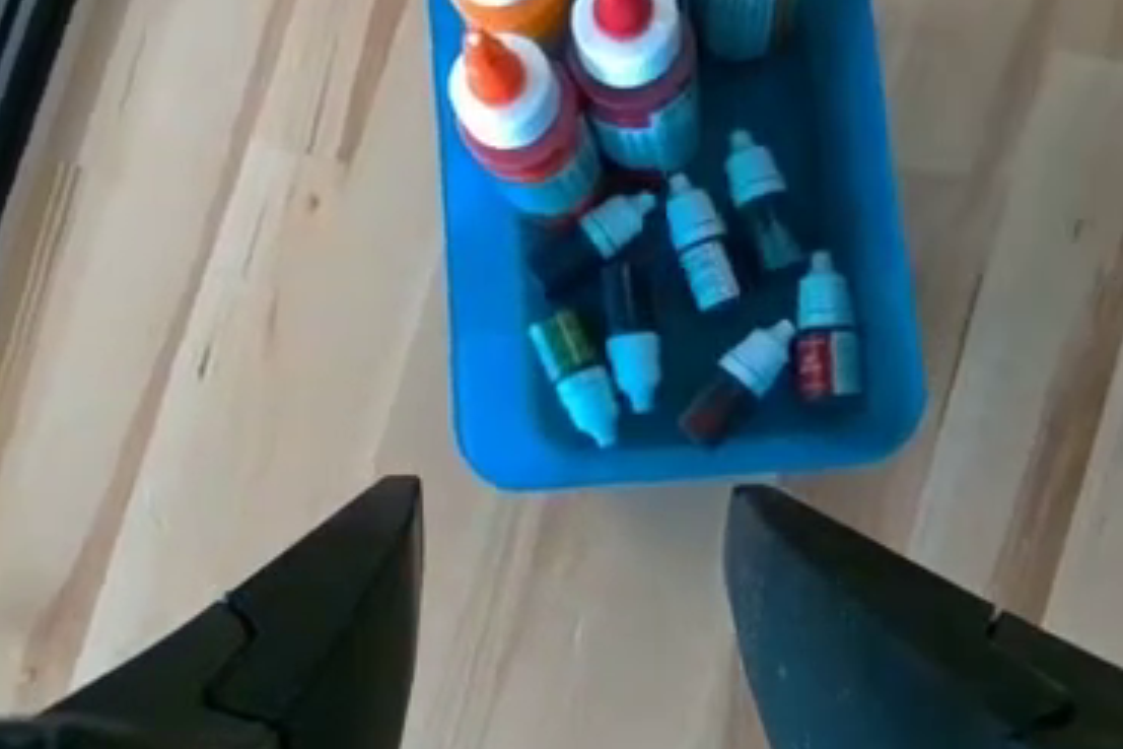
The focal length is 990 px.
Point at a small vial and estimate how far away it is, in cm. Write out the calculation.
Location: (695, 220)
Endpoints: (677, 173), (721, 303)
Size in the image = √((721 − 677)² + (303 − 173)²) = 137 px
Physical size ≈ 4.6 cm
Distance from the camera = focal length × physical size ÷ size in the image = 990 × 4.6 ÷ 137 = 33.2 cm
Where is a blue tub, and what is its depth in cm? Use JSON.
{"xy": [804, 98], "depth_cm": 32.9}
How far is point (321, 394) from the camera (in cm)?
36.0
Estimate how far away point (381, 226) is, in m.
0.362
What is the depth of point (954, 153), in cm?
32.1
